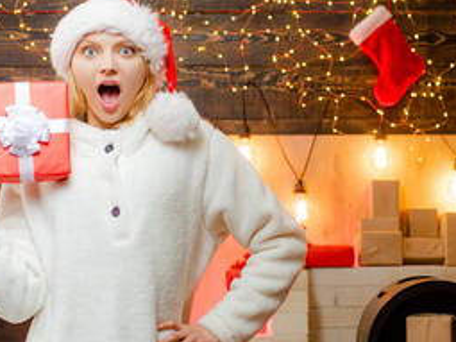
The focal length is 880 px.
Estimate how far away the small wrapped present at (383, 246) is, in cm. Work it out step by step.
Opposite edges: (358, 250), (402, 250)
True size ≈ 17.6 cm
Size in pixels = 402 - 358 = 44 px
Depth = focal length · true size / size in pixels = 880 · 17.6 / 44 = 352.0 cm
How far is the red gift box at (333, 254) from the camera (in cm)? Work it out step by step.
Opposite edges: (306, 255), (355, 255)
True size ≈ 19.2 cm
Size in pixels = 355 - 306 = 49 px
Depth = focal length · true size / size in pixels = 880 · 19.2 / 49 = 344.8 cm
